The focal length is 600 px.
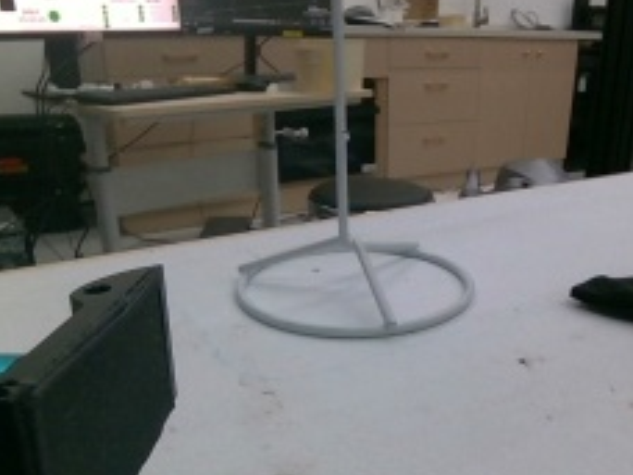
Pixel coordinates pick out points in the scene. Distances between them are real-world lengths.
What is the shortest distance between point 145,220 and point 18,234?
1.095 m

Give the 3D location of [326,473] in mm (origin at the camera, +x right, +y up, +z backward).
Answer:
(3, -78, -196)

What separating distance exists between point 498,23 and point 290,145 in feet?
5.238

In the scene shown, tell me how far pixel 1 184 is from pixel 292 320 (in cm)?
255.1

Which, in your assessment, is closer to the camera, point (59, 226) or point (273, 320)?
point (273, 320)

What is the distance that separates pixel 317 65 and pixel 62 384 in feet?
5.591

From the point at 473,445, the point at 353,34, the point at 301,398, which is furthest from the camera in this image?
the point at 353,34

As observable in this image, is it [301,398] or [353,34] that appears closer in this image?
[301,398]

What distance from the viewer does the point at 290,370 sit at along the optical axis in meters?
0.260

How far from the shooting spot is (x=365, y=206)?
1376mm

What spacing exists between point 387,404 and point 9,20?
1.556 meters

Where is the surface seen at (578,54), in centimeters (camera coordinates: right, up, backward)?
(151.4, 105.6, -340.7)

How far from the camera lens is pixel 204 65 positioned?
98.55 inches

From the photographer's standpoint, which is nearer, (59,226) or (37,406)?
(37,406)

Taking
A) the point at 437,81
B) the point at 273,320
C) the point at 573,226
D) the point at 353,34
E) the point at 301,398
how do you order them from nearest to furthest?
the point at 301,398
the point at 273,320
the point at 573,226
the point at 353,34
the point at 437,81

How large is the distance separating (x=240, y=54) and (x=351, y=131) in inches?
25.10

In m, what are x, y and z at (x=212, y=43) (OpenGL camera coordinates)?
(-0.414, 0.781, -2.498)

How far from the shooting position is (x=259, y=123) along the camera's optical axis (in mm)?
2053

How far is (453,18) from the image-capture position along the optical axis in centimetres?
309.8

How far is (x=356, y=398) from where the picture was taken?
0.237 m

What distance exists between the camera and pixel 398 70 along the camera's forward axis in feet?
9.487

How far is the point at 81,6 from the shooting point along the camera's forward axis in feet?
5.159

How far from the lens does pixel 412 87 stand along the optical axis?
295.4 cm
